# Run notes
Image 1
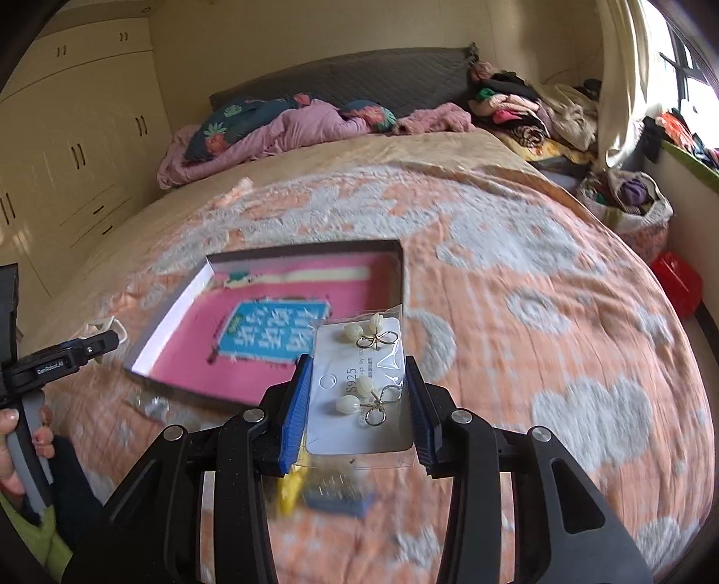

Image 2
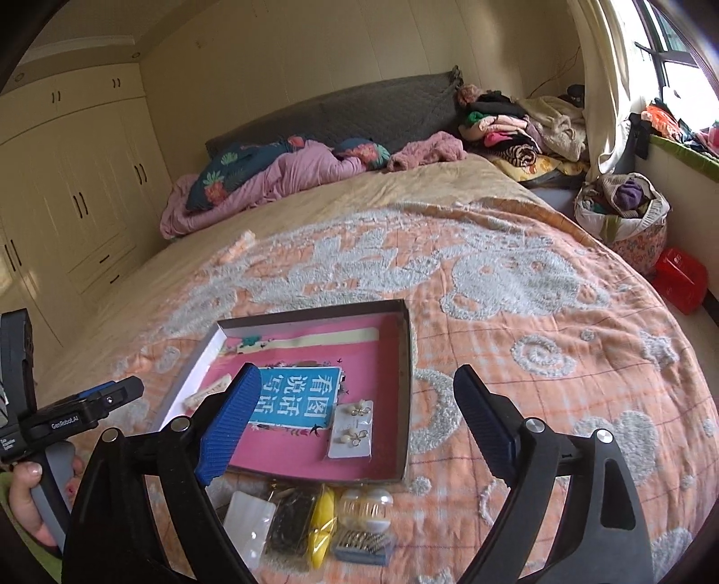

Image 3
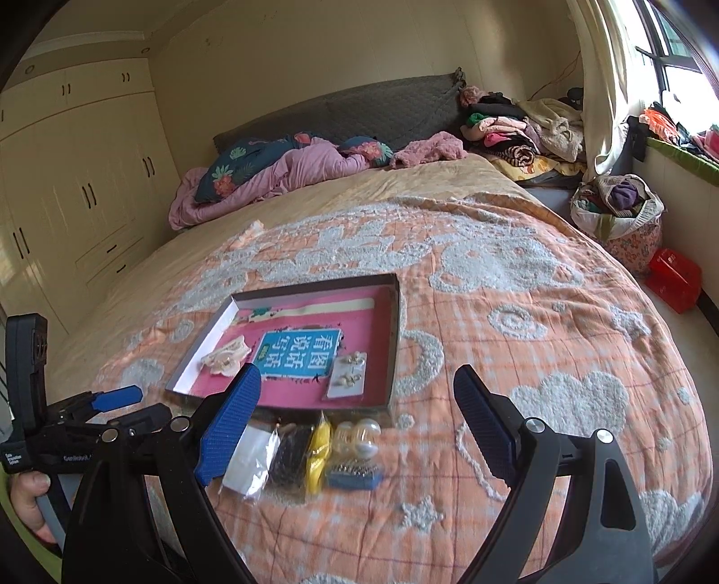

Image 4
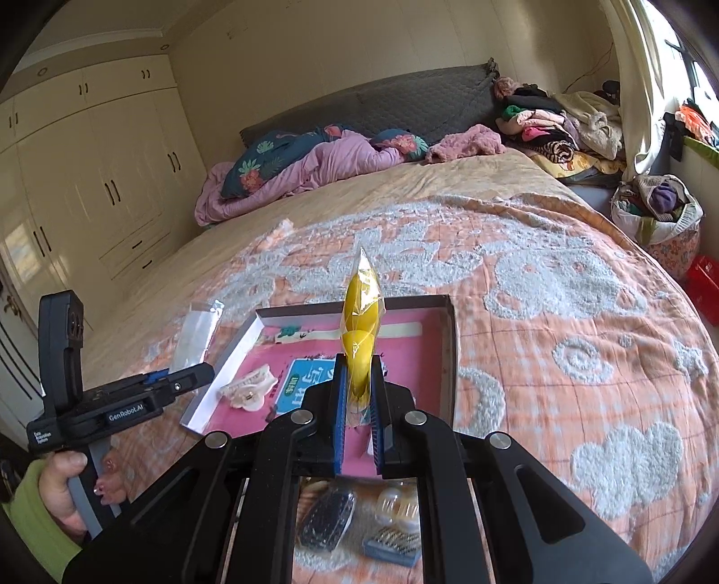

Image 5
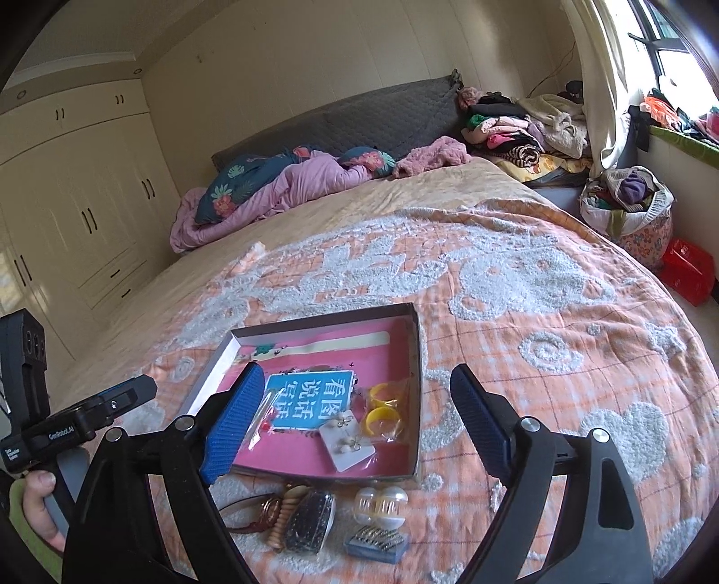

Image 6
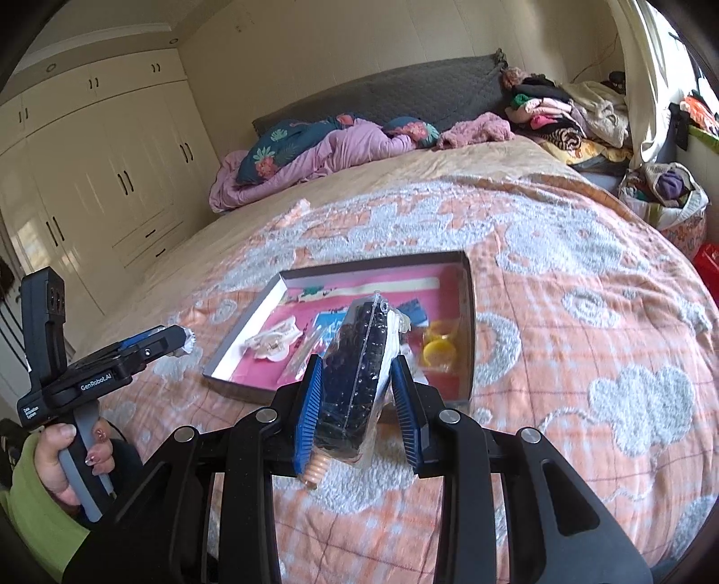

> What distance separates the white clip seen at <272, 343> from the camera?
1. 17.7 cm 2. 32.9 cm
2
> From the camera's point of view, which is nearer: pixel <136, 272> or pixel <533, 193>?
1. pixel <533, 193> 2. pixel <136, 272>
1
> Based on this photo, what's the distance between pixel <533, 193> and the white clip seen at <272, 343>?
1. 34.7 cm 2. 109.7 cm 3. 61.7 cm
3
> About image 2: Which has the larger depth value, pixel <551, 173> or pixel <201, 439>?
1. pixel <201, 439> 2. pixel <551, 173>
2
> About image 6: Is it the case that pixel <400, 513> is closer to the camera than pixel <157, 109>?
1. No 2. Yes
2
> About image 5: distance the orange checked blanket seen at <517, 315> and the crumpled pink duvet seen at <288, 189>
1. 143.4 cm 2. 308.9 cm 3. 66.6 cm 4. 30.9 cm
1
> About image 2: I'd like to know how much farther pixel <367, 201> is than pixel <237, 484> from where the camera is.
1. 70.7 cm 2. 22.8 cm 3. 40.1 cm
1
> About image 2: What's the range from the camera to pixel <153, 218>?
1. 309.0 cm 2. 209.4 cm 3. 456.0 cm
2
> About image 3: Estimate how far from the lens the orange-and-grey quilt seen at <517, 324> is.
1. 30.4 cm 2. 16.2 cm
1
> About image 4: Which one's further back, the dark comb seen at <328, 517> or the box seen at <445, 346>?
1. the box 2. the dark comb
1
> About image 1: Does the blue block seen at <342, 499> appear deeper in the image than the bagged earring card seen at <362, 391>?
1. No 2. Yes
2
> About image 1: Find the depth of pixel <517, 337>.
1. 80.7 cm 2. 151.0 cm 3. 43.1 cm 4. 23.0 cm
4
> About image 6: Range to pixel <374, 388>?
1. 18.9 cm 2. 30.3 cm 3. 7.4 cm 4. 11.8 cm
4
